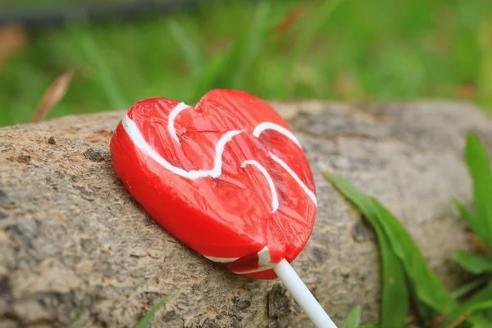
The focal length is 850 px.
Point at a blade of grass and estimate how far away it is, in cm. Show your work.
Pixel: (415, 264)
Edges: (371, 198), (448, 313)
Apparent size = √((448 − 371)² + (313 − 198)²) = 138 px
True size ≈ 3.9 cm
Distance = focal length × true size ÷ apparent size = 850 × 3.9 ÷ 138 = 24.0 cm
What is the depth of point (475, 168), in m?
0.259
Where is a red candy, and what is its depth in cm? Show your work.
Pixel: (220, 178)
Edges: (126, 114), (308, 237)
Apparent size = √((308 − 126)² + (237 − 114)²) = 220 px
True size ≈ 5.3 cm
Distance = focal length × true size ÷ apparent size = 850 × 5.3 ÷ 220 = 20.5 cm
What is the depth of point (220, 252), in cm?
19.7
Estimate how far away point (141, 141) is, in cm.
20.0
